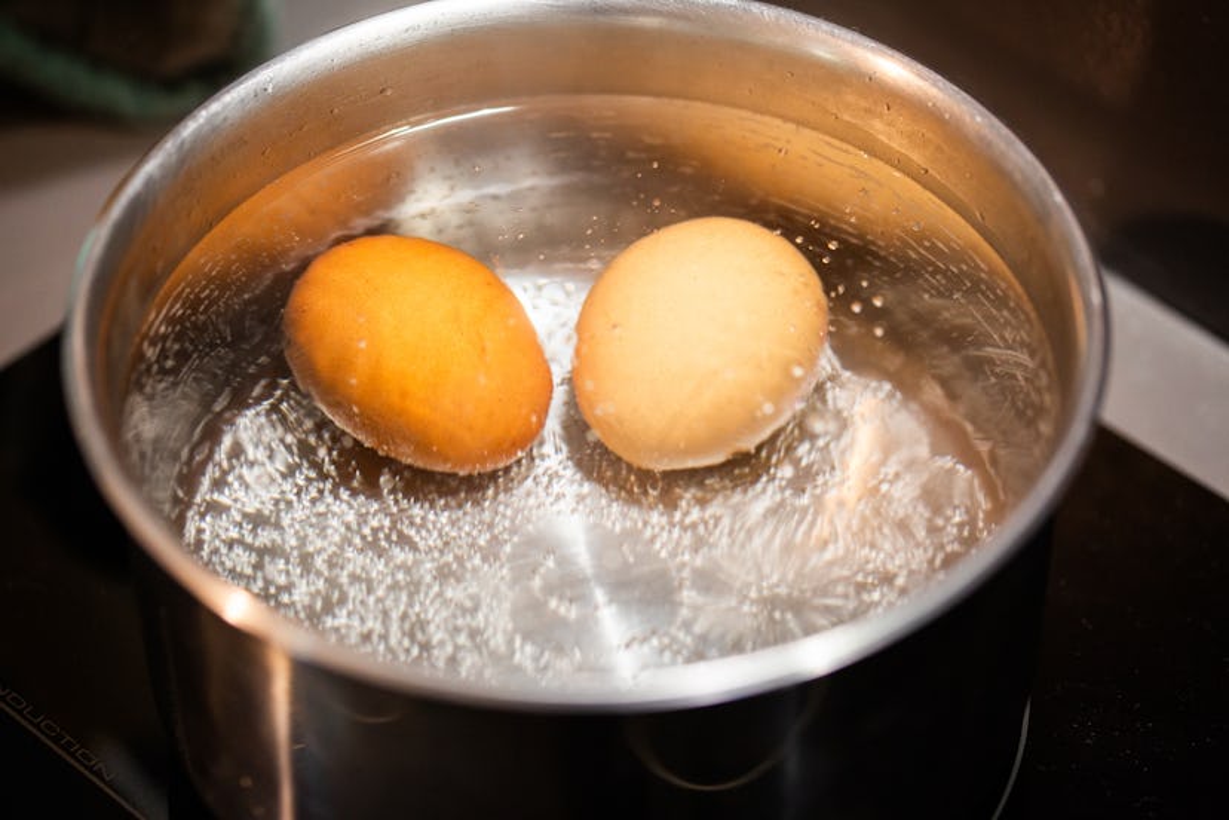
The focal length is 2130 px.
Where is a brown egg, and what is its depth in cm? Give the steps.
Position in the image: (417, 352)
Endpoints: (302, 278), (539, 430)
Apparent size = √((539 - 302)² + (430 - 278)²) = 282 px
Real size ≈ 5.3 cm
Depth = focal length × real size / apparent size = 2130 × 5.3 / 282 = 40.0 cm
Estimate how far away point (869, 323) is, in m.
0.437
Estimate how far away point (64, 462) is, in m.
0.458
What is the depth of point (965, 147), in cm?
39.5
